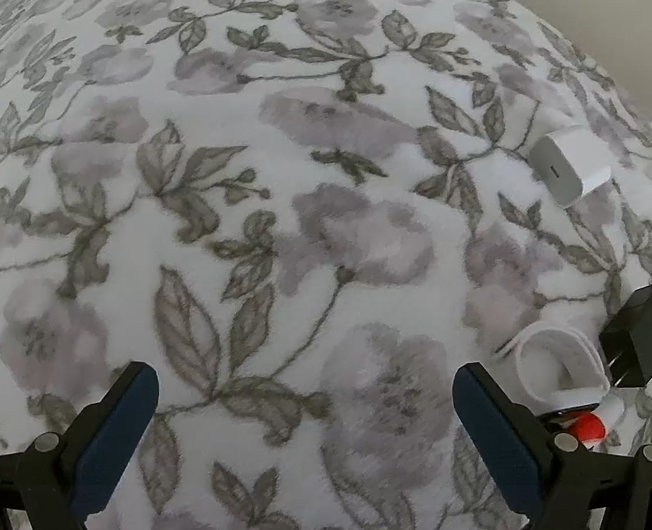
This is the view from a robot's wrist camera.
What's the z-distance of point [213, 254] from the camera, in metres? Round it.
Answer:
Around 0.15 m
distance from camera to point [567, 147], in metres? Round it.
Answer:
Around 0.16 m
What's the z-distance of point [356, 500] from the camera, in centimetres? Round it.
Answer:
Around 13 cm
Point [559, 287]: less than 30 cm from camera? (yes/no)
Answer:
Yes
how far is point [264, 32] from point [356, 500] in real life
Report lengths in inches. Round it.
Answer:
Around 11 in
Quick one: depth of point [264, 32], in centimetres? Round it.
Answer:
Around 21 cm
